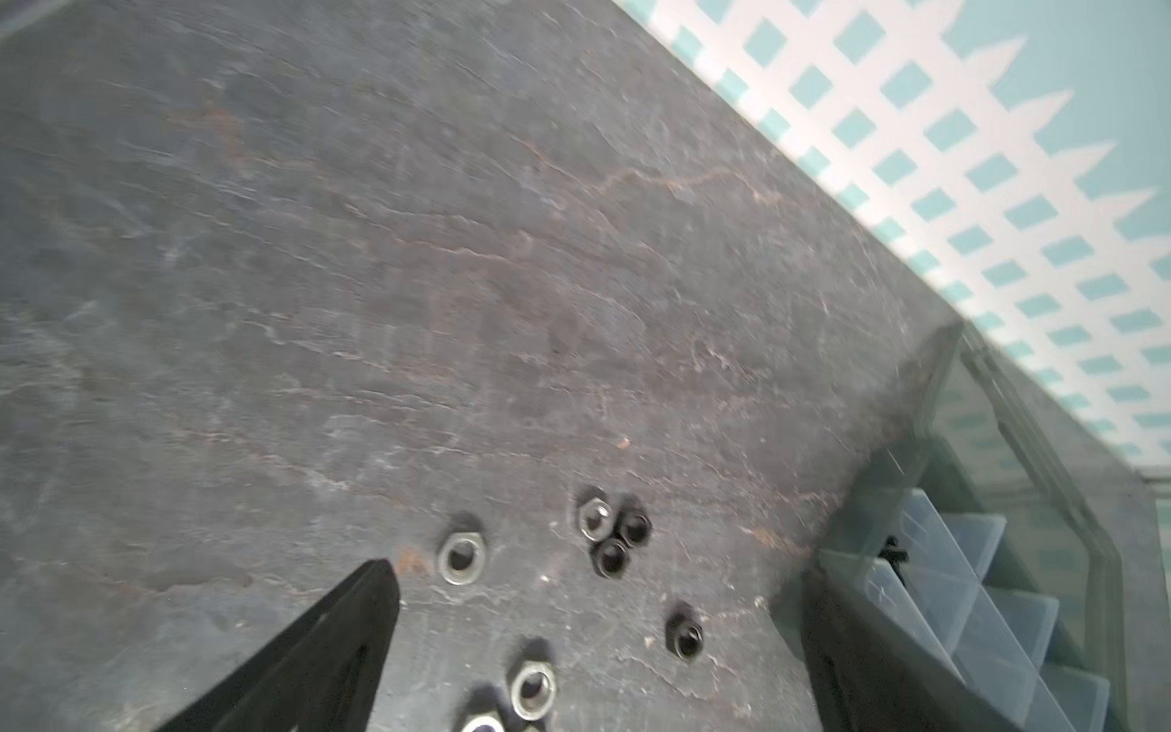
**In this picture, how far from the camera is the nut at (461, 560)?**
223 millimetres

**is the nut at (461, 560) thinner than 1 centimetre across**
No

